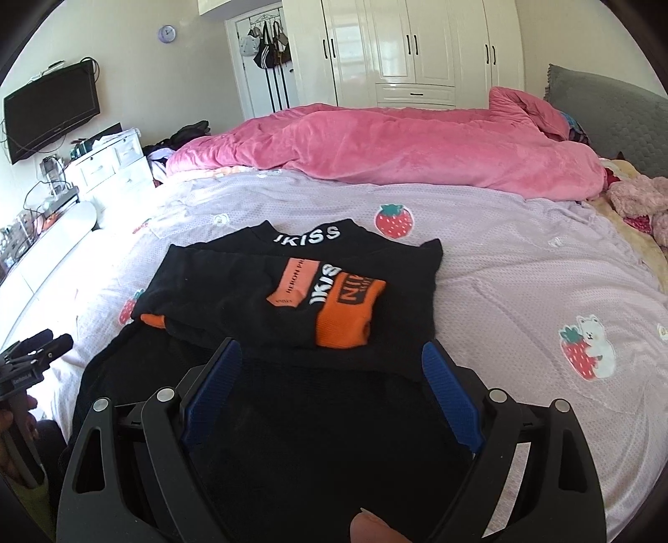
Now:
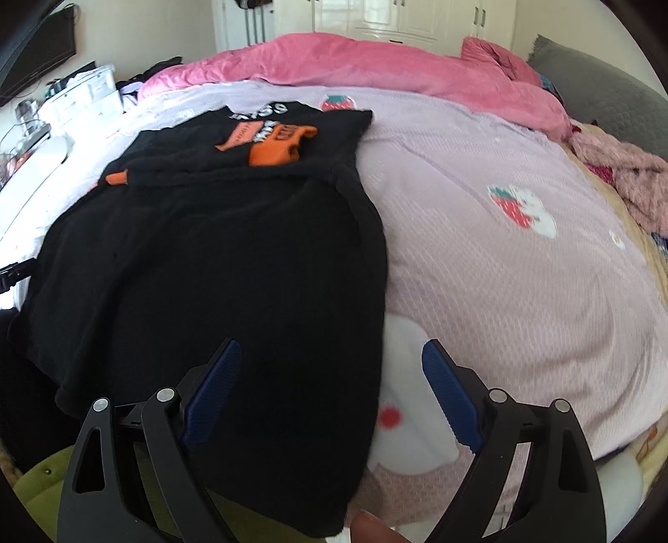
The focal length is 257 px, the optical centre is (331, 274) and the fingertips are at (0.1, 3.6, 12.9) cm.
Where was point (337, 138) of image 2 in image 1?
[409, 289]
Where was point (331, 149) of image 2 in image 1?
[406, 311]
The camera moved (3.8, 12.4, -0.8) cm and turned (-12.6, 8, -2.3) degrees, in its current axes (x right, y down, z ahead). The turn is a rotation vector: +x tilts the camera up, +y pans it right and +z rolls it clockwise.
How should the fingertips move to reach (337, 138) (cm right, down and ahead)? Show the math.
In image 1: (409, 289)
Lens distortion: too large to triangulate
Estimated depth: about 26.0 cm
Right of the camera: about 0.6 cm
Down from the camera: about -15.4 cm
From the fingertips = (right, down, depth) - fingertips = (0.6, -15.4, 26.0) - (0.1, 3.6, 12.9) = (0.5, -19.0, 13.1) cm
Between the fingers? no
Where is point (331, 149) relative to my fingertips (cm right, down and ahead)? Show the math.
In image 1: (406, 311)
Lens distortion: too large to triangulate
Estimated depth: about 25.1 cm
Right of the camera: about 0.0 cm
Down from the camera: about -13.4 cm
From the fingertips = (right, down, depth) - fingertips = (0.0, -13.4, 25.1) - (0.1, 3.6, 12.9) = (-0.1, -17.0, 12.2) cm
Between the fingers? no
